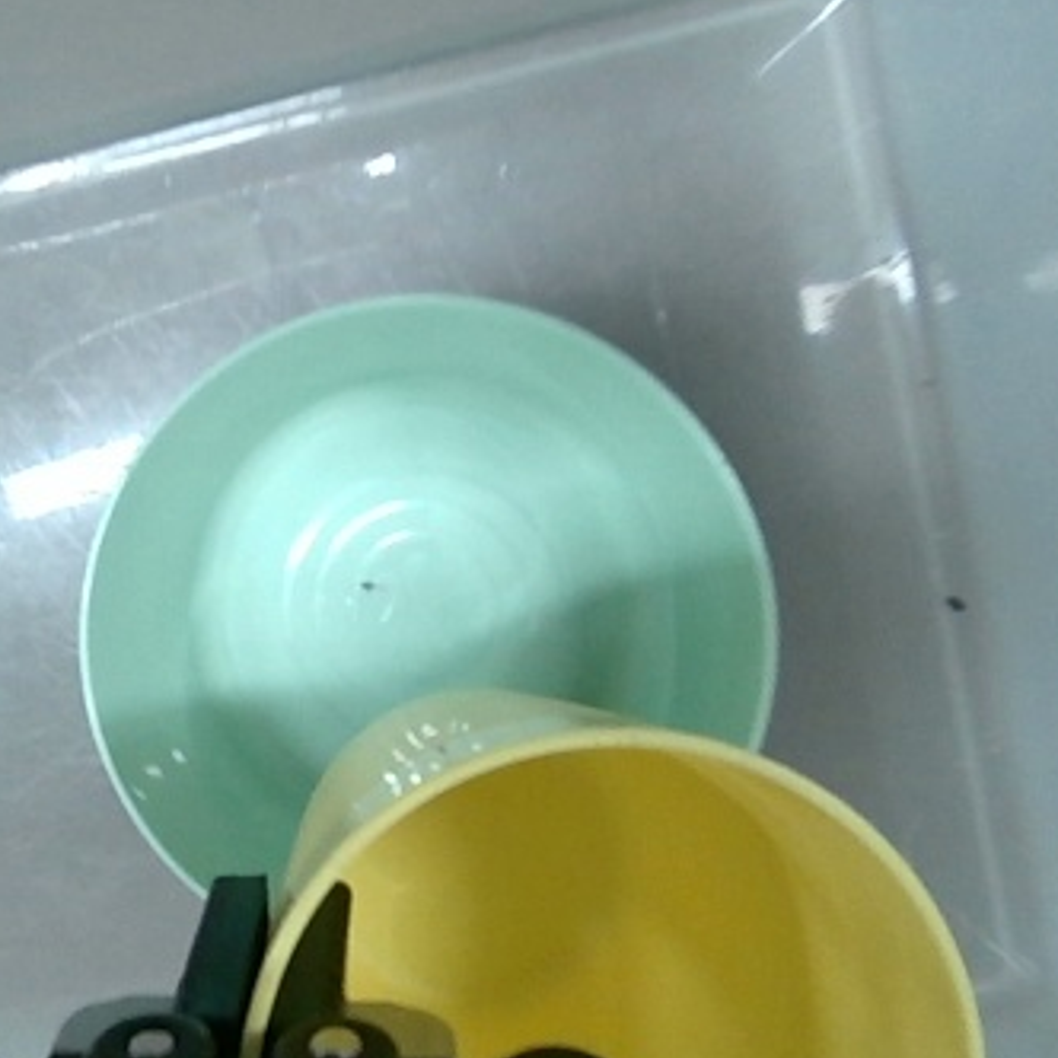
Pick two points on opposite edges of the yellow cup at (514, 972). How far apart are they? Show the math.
True size ≈ 7.9 cm
Endpoints: (262, 974), (963, 970)
Apparent size = √((963 - 262)² + (974 - 970)²) = 701 px
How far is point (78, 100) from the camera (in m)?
0.227
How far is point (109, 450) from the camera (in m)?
0.258
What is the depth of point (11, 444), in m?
0.259
